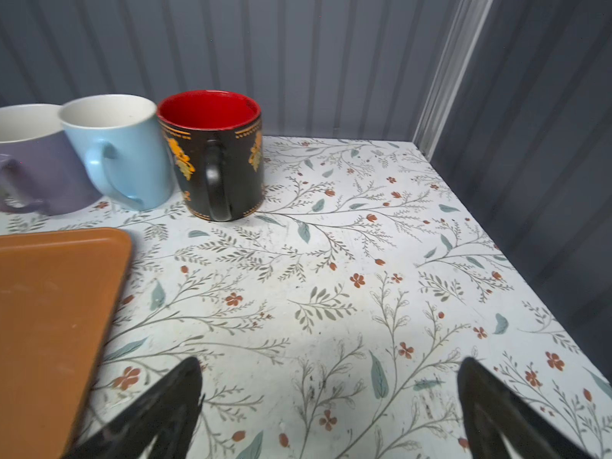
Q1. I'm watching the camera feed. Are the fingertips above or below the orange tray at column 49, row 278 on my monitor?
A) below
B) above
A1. A

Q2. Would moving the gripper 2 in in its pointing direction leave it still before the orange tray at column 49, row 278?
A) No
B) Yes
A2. B

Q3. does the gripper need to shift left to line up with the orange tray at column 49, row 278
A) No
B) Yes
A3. B

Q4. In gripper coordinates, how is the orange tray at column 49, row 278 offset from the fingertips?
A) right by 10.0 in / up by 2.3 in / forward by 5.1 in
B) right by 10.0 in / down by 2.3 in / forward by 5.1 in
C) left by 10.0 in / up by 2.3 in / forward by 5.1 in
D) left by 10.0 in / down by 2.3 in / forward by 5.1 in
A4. D

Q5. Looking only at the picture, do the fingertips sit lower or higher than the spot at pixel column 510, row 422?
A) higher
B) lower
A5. A

